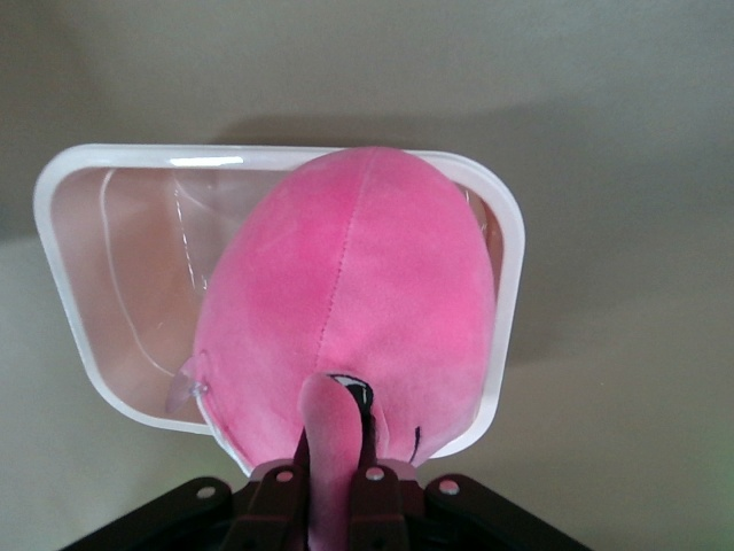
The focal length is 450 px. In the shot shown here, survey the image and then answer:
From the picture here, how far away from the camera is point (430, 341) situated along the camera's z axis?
180 mm

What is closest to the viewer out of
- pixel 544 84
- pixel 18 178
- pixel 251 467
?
pixel 251 467

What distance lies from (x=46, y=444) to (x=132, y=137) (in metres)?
0.475

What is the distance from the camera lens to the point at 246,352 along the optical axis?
17.7 centimetres

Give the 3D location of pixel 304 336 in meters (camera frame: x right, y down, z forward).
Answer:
(-0.024, 0.022, 0.166)

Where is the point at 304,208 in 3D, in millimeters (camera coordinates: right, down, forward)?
(-29, -31, 198)

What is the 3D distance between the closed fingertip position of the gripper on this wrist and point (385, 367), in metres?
0.031

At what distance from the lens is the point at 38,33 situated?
380 millimetres

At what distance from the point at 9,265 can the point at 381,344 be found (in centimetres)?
51.7

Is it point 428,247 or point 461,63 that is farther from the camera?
point 461,63

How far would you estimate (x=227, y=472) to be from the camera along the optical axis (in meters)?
0.585

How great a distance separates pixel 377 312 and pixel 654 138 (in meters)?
0.318

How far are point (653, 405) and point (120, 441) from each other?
651mm

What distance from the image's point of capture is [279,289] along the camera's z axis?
18.1cm

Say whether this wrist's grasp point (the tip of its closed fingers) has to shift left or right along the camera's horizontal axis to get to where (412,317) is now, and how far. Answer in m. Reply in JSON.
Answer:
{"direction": "right", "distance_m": 0.028}

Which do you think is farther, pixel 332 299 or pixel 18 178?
pixel 18 178

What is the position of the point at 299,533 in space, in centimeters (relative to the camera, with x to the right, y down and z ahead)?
(-1.7, 6.1, 10.4)

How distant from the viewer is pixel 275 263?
0.617ft

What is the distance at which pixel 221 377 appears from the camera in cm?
18.2

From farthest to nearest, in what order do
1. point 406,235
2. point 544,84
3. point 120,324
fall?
point 120,324 → point 544,84 → point 406,235

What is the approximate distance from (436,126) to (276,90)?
139mm

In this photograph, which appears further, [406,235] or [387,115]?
[387,115]

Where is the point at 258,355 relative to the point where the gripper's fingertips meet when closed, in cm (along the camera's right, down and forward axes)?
(-3.2, -2.9, 0.9)

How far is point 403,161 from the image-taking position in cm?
21.4

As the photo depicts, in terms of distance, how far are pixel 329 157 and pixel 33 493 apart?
76.4 cm

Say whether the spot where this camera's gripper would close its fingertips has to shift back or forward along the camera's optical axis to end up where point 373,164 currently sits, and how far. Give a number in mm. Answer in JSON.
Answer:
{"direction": "forward", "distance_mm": 46}

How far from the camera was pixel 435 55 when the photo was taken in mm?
351
